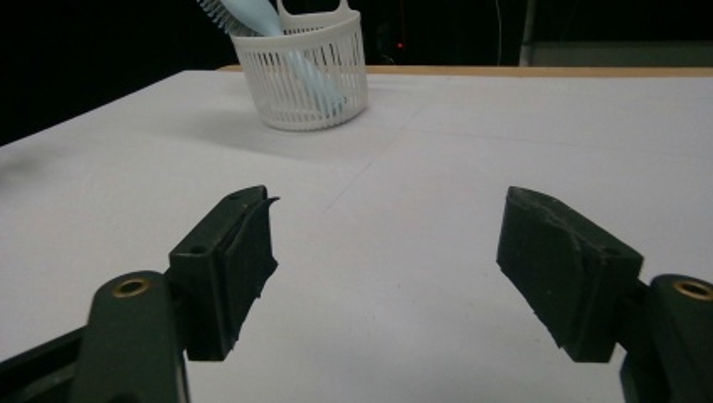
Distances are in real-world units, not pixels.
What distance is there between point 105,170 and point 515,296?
394 millimetres

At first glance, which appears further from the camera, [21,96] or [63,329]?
[21,96]

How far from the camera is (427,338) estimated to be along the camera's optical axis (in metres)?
0.166

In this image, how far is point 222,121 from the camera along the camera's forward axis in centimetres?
43.4

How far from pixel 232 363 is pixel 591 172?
0.248 m

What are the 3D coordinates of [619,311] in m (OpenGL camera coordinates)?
(0.050, -0.021, -0.069)

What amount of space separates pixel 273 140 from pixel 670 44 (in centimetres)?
155.9

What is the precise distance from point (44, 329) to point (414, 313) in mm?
206

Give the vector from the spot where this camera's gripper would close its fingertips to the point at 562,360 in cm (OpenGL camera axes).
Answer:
(7.6, -5.9, -3.7)

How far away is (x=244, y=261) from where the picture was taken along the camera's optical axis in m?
0.083

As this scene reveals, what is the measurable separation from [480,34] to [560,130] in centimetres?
144.4

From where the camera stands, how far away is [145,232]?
0.269 m

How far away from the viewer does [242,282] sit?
82mm

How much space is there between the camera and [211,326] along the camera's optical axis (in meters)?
0.073

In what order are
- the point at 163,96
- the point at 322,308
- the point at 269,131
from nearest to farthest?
the point at 322,308 → the point at 269,131 → the point at 163,96

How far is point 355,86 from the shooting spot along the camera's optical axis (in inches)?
14.16

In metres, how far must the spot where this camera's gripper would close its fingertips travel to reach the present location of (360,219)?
0.132

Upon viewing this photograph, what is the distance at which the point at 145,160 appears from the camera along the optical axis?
1.235 feet

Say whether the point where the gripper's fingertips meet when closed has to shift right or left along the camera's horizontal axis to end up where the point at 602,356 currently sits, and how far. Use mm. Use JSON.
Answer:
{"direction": "right", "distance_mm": 41}

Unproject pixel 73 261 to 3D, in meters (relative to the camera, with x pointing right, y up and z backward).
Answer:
(-0.197, -0.042, -0.253)

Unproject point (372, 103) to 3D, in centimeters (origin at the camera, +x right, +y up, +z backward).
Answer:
(1.9, 11.0, -40.8)

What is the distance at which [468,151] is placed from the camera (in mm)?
292

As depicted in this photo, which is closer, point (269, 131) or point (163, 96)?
point (269, 131)

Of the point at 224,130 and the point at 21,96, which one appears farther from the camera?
the point at 21,96

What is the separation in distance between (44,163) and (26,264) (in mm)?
209

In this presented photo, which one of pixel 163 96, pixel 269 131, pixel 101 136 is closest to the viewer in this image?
pixel 269 131

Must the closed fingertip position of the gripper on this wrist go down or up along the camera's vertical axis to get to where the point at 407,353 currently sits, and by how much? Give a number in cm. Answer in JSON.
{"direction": "down", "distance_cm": 6.1}
